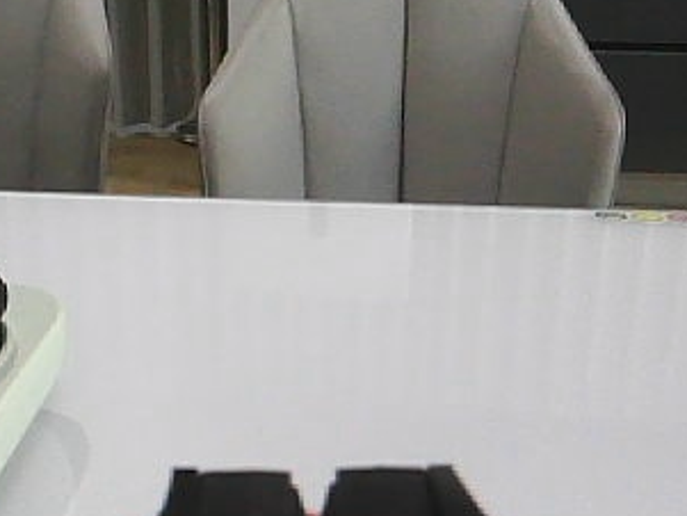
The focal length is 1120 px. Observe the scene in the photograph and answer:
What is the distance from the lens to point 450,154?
4.518 feet

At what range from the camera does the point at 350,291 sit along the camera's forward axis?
0.748m

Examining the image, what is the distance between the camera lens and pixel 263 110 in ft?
4.327

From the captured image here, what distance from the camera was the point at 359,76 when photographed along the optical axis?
1375 millimetres

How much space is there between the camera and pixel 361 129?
4.528ft

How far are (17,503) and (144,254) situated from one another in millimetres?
322

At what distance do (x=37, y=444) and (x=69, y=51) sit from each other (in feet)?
3.629

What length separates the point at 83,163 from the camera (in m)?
1.542

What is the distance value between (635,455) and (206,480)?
1.550 feet

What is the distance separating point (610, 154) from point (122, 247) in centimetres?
64.4

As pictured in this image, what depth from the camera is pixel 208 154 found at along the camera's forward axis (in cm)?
128.1

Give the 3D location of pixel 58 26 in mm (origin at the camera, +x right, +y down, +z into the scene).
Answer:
(-405, -329, 1578)

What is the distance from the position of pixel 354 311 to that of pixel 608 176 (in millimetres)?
625

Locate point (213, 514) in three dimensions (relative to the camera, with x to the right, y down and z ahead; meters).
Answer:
(-0.013, 0.025, 0.111)

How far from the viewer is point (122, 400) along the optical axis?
1.939 ft

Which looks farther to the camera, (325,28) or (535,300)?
(325,28)

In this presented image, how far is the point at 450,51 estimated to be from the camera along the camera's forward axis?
4.489 ft

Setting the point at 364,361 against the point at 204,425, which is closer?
the point at 204,425

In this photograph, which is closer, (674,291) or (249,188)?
(674,291)

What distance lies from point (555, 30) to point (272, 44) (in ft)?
1.084

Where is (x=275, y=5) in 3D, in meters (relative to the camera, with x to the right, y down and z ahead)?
(-0.082, -0.302, 1.339)

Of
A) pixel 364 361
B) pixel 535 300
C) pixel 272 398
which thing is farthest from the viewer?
pixel 535 300

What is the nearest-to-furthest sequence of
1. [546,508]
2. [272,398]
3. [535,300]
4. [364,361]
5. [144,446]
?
[546,508] → [144,446] → [272,398] → [364,361] → [535,300]
